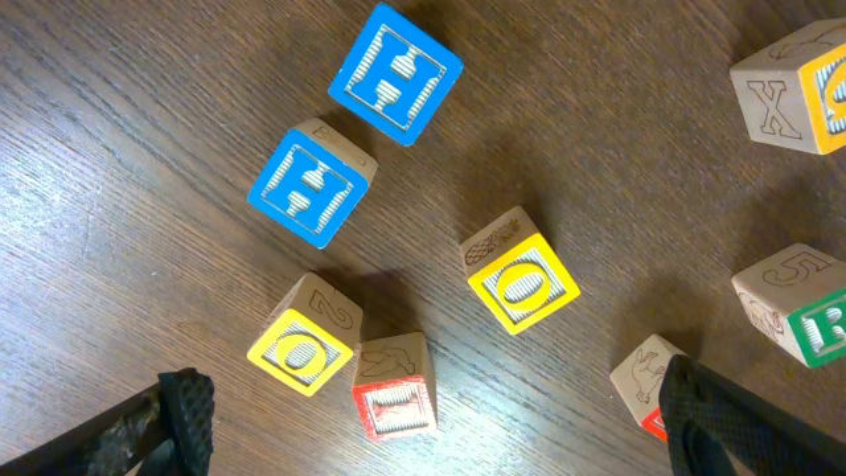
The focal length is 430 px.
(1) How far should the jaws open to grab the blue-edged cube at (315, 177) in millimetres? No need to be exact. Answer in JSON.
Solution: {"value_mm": 29}
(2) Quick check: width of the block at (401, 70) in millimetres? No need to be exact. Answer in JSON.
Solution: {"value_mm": 29}
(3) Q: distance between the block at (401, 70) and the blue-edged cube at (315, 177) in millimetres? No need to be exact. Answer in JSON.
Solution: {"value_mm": 42}
